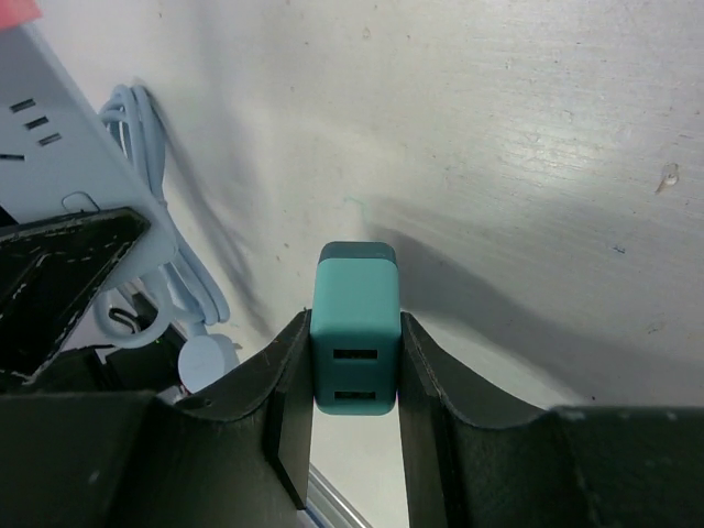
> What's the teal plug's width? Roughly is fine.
roughly 25 millimeters
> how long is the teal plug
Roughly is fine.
I'd guess 55 millimeters.
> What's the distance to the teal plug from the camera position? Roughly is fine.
123 millimeters, roughly.
